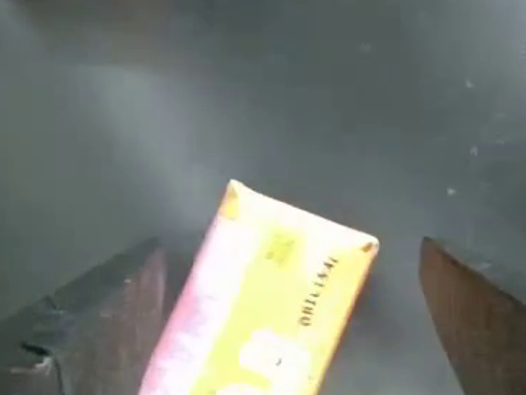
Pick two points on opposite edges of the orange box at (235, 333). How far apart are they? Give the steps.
True size ≈ 3.9 cm
Opposite edges: (175, 308), (325, 372)
Size in the image = sqrt((325 - 175)^2 + (372 - 308)^2) = 163 px
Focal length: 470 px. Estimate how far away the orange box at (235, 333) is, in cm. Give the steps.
Distance from the camera = focal length * true size / size in the image = 470 * 3.9 / 163 = 11.2 cm
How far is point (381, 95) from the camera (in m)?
0.247
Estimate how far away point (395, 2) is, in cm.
25.4
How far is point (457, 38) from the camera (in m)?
0.250
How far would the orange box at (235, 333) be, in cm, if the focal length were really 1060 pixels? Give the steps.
Distance from the camera = focal length * true size / size in the image = 1060 * 3.9 / 163 = 25.4 cm
